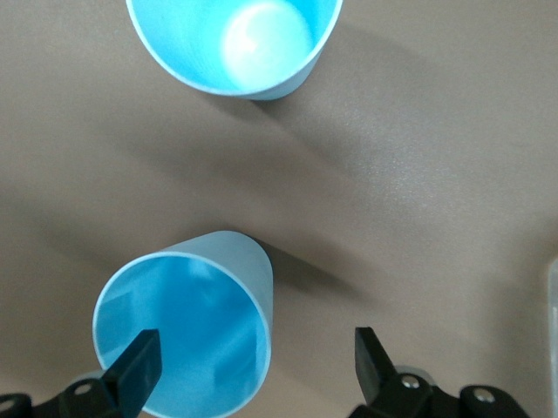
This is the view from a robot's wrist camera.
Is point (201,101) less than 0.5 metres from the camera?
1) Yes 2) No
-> 1
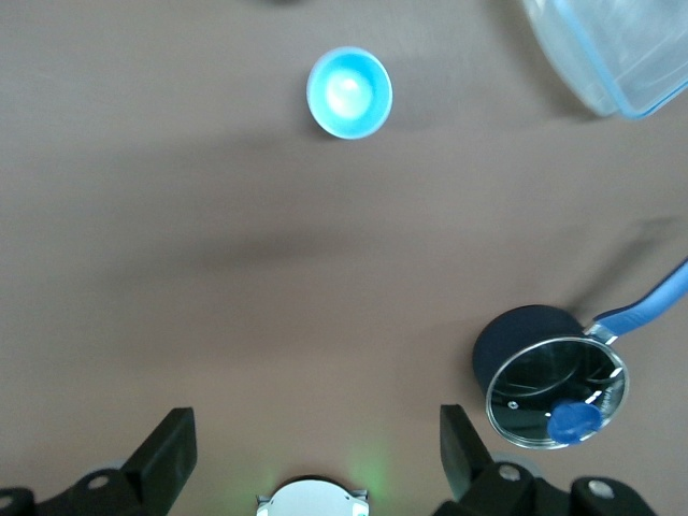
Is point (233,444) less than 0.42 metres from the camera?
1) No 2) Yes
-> 1
